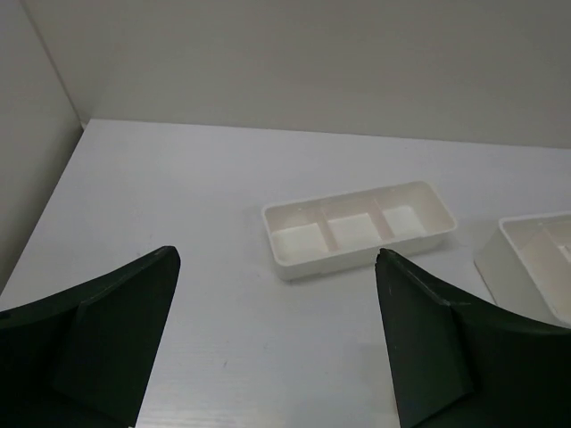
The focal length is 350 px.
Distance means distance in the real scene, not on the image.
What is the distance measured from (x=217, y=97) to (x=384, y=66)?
0.287m

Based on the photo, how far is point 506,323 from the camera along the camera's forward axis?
70 mm

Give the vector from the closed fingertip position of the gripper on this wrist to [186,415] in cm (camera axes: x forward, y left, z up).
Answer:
(22.4, 10.0, -19.6)

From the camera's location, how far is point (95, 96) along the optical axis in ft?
1.999

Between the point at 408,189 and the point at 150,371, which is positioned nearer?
the point at 150,371

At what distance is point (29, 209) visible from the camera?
51.6 cm

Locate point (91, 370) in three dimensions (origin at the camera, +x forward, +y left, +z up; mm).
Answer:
(86, 48, -38)

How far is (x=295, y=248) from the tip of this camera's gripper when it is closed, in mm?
355

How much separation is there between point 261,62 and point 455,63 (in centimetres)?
31.1

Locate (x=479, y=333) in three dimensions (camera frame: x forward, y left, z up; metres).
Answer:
(0.065, -0.036, -0.022)

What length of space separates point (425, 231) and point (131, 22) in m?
0.538

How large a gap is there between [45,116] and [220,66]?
0.288 meters

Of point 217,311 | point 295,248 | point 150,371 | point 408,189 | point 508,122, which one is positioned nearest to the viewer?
point 150,371

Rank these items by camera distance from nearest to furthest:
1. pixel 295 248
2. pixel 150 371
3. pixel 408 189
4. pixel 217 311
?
pixel 150 371 → pixel 217 311 → pixel 295 248 → pixel 408 189

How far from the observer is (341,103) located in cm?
62.2

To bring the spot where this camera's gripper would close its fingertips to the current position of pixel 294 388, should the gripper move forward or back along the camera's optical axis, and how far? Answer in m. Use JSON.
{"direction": "forward", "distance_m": 0.248}

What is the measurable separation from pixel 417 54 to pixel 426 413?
57.4 cm

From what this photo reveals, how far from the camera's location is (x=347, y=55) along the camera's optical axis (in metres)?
0.549

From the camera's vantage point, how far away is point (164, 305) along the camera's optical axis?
134 millimetres

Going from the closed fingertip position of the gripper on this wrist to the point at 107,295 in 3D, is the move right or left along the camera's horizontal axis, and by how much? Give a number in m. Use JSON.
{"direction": "left", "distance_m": 0.042}

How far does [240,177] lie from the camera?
0.579 metres

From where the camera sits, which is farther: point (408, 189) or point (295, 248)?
point (408, 189)

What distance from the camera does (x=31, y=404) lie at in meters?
0.071

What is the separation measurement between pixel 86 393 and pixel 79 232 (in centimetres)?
47.7

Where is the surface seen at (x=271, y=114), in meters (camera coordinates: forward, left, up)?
(0.642, 0.025, 0.188)

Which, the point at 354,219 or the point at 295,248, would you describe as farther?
the point at 354,219

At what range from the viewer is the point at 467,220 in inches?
22.17
